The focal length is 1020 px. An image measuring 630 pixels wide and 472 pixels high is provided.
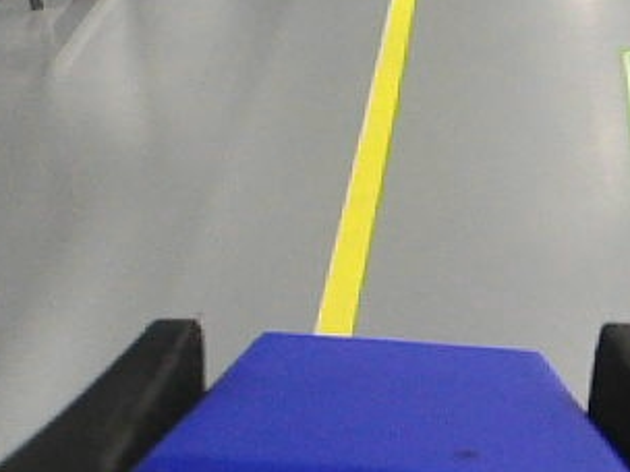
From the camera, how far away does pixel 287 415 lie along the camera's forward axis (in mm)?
111

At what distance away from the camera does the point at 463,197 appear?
1.76 m

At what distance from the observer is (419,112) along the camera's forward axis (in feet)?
6.43

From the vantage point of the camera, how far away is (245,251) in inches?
65.91

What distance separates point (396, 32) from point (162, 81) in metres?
0.52

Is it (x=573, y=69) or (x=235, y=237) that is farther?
(x=573, y=69)

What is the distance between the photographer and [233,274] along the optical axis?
1.63 m

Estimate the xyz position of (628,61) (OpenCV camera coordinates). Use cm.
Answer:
(65.6, -36.5, 208.3)

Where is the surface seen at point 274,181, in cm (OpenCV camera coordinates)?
(-7.1, -9.7, 181.3)

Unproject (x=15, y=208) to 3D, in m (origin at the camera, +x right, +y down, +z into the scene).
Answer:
(-0.498, -0.050, 1.779)

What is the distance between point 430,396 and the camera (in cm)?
11.8

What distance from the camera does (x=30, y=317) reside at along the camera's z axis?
5.189ft

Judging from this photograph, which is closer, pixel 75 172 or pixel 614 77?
pixel 75 172

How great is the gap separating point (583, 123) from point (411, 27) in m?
0.48

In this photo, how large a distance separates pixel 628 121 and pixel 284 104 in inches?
26.16

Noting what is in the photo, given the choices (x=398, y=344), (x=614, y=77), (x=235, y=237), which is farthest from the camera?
(x=614, y=77)

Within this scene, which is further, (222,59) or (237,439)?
(222,59)

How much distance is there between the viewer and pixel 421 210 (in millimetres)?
1733

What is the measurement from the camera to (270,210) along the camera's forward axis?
1749mm

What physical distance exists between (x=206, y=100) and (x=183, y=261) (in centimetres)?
46.9

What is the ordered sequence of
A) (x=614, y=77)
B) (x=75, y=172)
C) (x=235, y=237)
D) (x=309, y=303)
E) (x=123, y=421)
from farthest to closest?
(x=614, y=77) > (x=75, y=172) > (x=235, y=237) > (x=309, y=303) > (x=123, y=421)

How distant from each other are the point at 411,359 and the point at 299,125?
181.8cm
